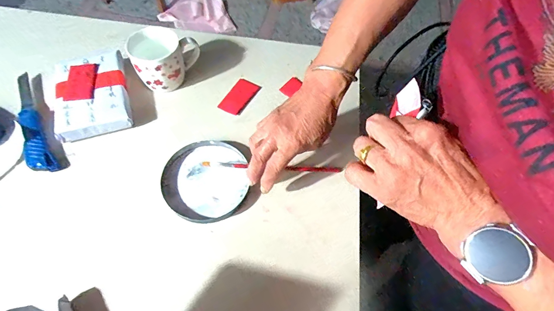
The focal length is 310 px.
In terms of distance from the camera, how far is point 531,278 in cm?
21.1

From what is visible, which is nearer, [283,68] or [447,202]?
[447,202]

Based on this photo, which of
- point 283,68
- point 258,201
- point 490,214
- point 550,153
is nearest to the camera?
point 550,153

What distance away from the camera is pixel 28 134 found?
0.479 meters

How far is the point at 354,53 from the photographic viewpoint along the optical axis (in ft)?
1.182

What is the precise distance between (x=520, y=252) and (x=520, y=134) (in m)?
0.089

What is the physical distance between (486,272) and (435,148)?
0.314ft

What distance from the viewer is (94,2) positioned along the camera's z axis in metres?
1.863

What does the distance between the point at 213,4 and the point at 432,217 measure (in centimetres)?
168.2

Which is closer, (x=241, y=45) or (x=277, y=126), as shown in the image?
(x=277, y=126)

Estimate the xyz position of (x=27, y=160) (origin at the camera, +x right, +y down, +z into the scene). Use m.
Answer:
(-0.367, 0.007, 0.462)

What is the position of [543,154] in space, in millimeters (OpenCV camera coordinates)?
(151, 0, 178)

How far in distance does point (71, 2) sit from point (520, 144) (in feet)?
7.287

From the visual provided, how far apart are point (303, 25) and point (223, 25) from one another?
1.455ft

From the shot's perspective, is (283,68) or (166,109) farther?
(283,68)

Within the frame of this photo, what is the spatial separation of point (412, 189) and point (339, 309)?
0.685ft

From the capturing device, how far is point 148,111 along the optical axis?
0.516 metres

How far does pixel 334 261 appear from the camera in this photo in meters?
0.419

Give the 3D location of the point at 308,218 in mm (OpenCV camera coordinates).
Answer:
(46, 92, 454)

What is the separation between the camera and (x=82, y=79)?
0.494 metres

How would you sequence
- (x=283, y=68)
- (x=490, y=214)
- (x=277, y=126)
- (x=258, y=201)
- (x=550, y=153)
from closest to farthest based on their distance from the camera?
(x=550, y=153) → (x=490, y=214) → (x=277, y=126) → (x=258, y=201) → (x=283, y=68)

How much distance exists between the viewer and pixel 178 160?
475 millimetres

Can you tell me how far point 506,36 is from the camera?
0.691 feet
